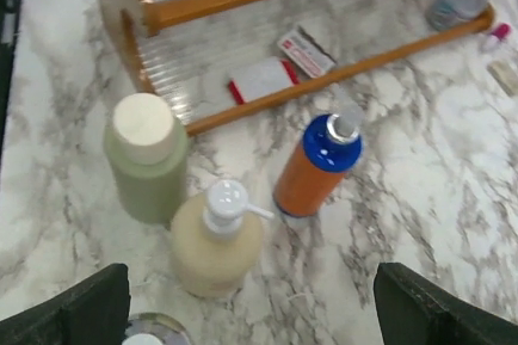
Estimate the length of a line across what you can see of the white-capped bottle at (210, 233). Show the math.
True size ≈ 7.5 cm
Edges: (182, 205), (247, 270)
Size in the image = √((247 - 182)² + (270 - 205)²) = 92 px
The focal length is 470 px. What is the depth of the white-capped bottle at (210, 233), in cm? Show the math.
Distance from the camera = focal length · true size / size in the image = 470 · 7.5 / 92 = 38.3 cm
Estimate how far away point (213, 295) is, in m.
0.457
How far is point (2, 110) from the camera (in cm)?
50.5
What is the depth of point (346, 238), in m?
0.535
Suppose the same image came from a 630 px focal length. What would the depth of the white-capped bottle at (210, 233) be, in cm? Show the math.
Distance from the camera = focal length · true size / size in the image = 630 · 7.5 / 92 = 51.4 cm
